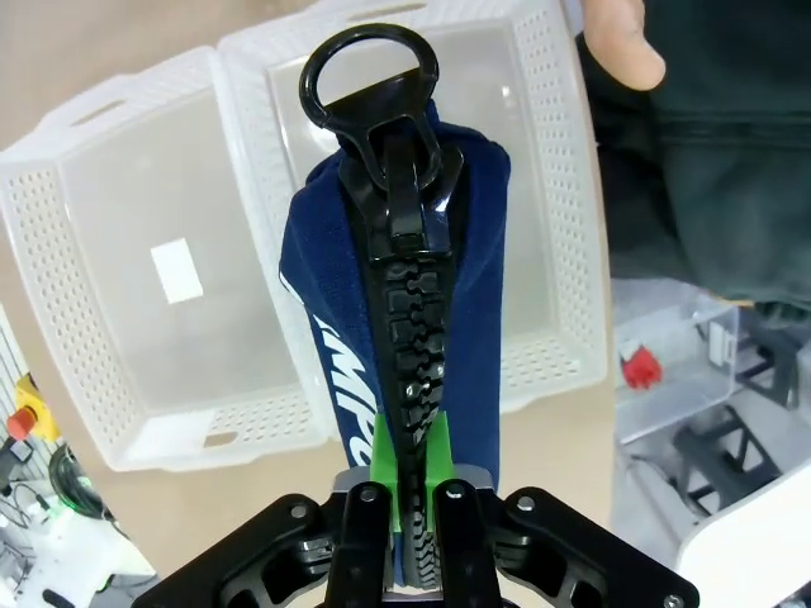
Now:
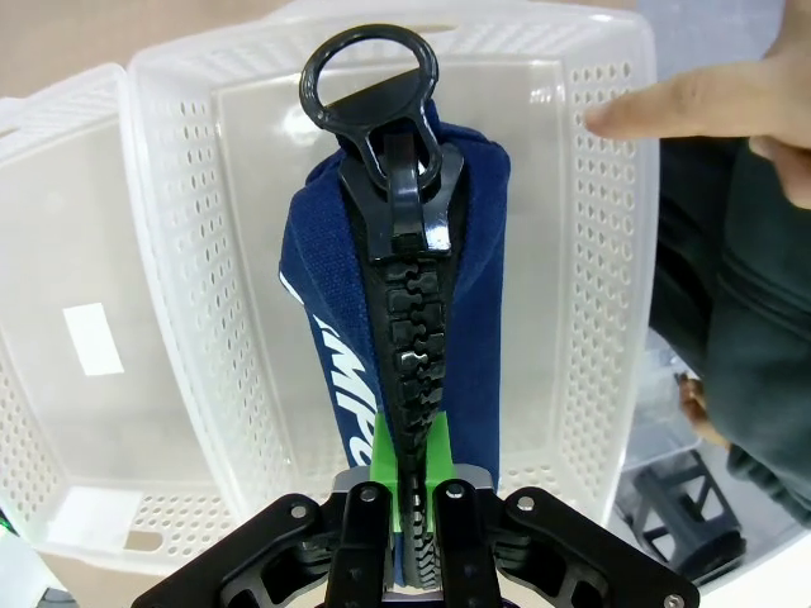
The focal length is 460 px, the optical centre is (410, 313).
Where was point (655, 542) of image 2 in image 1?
[701, 501]
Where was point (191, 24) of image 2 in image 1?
[244, 27]
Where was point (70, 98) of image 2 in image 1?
[171, 73]
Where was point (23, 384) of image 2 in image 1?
[109, 326]
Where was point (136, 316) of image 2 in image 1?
[214, 244]
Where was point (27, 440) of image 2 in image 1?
[112, 373]
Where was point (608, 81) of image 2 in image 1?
[536, 26]
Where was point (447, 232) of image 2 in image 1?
moved
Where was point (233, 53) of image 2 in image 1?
[285, 37]
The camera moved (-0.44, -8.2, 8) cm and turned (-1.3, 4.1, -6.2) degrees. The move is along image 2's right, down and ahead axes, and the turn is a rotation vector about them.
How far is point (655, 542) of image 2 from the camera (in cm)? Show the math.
Match in image 1: (701, 501)
Lens distortion: too large to triangulate
Depth ≈ 158.7 cm
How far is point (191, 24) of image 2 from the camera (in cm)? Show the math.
Match in image 1: (244, 27)
Lens distortion: too large to triangulate
Depth ≈ 18.9 cm
